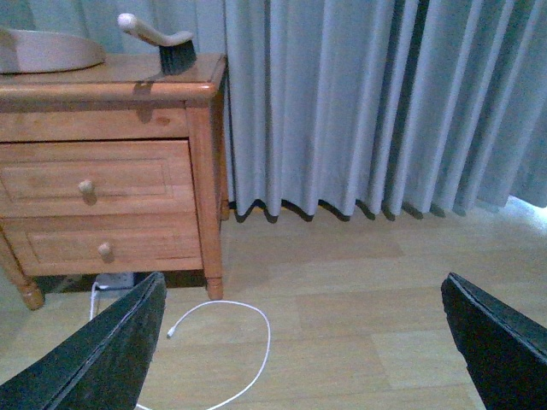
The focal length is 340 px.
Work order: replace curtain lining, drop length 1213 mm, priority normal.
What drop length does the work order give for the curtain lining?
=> 1213 mm
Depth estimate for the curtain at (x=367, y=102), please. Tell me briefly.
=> The curtain at (x=367, y=102) has a depth from the camera of 90.6 cm.
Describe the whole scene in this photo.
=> A wooden chest of drawers with round knobs stands on the left of a room with a light wood-look floor, with a brush and a pale rounded object on top. Long grey-blue curtains hang behind it, and a white cable lies on the floor. Two dark gripper fingers reach in from the lower left and right edges.
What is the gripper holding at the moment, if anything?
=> Nothing
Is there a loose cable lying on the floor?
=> Yes, a thin white cable is lying on the floor.
